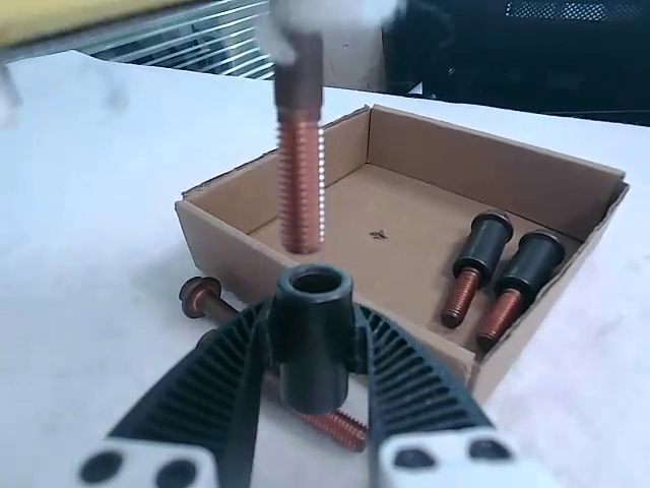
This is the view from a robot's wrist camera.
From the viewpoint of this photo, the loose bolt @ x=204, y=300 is 22.9 cm away.
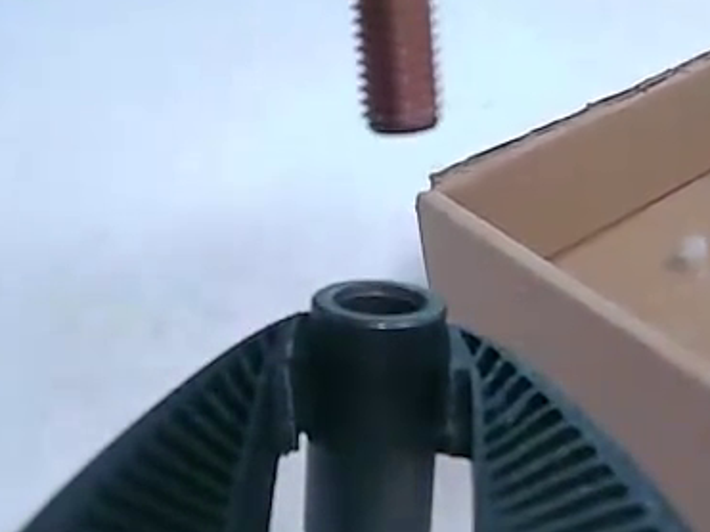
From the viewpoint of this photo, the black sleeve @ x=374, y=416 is 11.8 cm away.
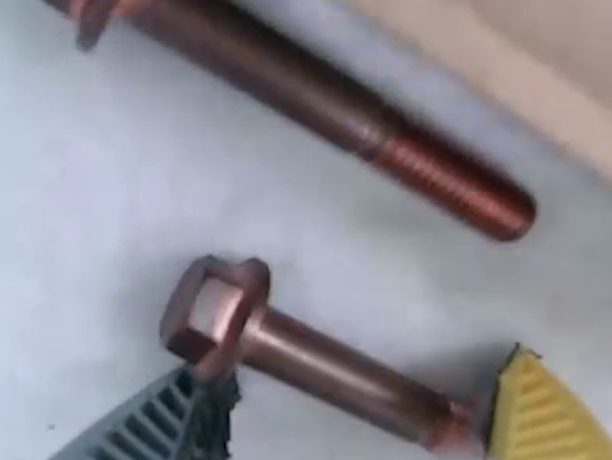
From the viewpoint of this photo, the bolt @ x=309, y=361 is 11.0 cm away.
